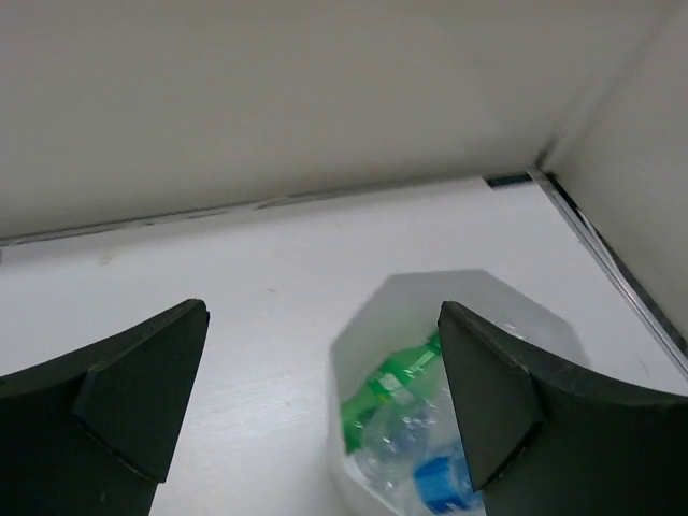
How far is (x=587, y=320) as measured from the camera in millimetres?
690

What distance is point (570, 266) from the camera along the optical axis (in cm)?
75.0

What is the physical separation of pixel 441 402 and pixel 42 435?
393 millimetres

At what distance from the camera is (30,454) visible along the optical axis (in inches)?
2.60

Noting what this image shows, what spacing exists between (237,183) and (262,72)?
0.20 metres

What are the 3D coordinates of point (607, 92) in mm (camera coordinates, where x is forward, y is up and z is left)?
(779, 316, -508)

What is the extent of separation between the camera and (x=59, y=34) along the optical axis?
457 mm

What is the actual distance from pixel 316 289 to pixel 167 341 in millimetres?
548

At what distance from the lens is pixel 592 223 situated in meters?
0.88

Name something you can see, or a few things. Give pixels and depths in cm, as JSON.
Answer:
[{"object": "blue label", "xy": [435, 478], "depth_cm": 36.1}]

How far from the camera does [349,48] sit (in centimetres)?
56.9

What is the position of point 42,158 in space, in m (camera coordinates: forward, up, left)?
(0.571, 0.142, 0.401)

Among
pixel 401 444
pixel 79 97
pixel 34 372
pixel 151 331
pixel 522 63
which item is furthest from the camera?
pixel 522 63

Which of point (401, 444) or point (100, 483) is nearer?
point (100, 483)

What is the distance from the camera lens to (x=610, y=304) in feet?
2.34

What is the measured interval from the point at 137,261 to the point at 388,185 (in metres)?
0.46

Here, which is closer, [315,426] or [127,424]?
[127,424]

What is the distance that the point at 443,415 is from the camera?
1.337ft
